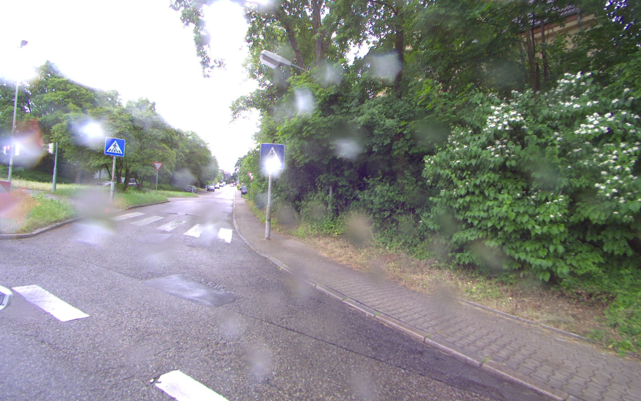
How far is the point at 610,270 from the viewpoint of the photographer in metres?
5.39

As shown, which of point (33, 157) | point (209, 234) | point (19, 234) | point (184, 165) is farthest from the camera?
point (184, 165)

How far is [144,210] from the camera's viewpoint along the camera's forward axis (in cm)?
1684

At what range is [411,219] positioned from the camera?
8803 millimetres

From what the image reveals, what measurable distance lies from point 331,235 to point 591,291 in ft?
22.6

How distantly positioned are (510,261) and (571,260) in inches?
36.8

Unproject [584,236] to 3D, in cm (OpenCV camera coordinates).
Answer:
(436, 43, 546)

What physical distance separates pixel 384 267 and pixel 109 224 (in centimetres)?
911

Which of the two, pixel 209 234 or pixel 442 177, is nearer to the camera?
pixel 442 177

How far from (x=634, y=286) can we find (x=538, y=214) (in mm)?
1633

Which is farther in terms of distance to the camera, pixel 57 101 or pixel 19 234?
pixel 57 101

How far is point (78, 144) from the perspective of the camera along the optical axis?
18.5 metres

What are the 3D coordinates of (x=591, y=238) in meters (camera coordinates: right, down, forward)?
(4.31, 0.44, 5.28)

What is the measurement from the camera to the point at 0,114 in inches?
1602

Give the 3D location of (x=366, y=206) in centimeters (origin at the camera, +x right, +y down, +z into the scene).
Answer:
(140, -11, 1051)

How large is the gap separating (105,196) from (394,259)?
16.4 metres

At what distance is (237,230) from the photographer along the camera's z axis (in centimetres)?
1354

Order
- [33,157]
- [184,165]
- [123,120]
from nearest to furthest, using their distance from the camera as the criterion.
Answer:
[123,120] < [33,157] < [184,165]

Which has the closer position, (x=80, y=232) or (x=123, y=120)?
(x=80, y=232)

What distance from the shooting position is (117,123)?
17.9 meters

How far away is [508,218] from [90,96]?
4502 cm

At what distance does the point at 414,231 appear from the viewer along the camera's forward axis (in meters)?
8.42

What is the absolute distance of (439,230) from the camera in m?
7.16
